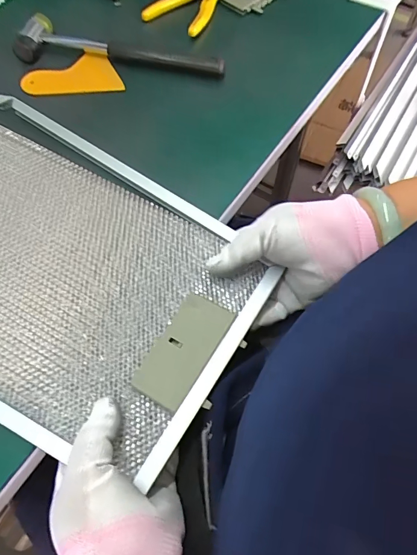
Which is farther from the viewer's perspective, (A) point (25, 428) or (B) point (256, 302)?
(B) point (256, 302)

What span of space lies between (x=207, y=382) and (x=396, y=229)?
0.177 metres

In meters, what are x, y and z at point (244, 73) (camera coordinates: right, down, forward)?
(0.057, -0.319, 0.619)

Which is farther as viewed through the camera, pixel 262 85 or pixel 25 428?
pixel 262 85

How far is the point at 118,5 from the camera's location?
0.509 meters

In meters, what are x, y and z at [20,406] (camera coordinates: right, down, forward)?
(-0.133, 0.091, 0.281)

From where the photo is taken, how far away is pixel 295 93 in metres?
0.646

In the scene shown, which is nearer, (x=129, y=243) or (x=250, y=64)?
(x=129, y=243)

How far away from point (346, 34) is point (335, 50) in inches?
1.17

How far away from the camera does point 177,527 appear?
0.240 meters

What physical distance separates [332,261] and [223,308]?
8.9 cm

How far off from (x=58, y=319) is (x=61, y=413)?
8.3 cm

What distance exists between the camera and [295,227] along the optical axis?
29.0cm

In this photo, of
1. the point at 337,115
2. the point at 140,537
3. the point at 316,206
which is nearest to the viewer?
the point at 140,537

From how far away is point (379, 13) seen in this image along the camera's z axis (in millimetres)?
489

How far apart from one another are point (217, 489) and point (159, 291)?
0.491 feet

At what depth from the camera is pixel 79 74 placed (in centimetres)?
44.8

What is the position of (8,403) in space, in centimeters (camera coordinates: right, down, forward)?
(-14.1, 8.9, 28.0)

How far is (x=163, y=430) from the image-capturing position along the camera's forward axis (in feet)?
0.893

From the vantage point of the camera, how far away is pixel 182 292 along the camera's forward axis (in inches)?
12.67

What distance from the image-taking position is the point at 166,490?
0.270 metres

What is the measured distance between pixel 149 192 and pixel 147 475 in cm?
23.2

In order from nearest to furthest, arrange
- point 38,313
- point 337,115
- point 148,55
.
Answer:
1. point 38,313
2. point 148,55
3. point 337,115
